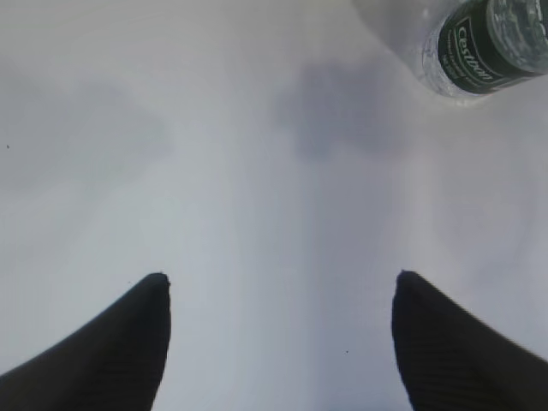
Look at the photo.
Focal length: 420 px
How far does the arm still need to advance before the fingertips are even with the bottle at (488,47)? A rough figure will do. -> 5 inches
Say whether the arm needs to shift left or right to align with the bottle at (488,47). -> right
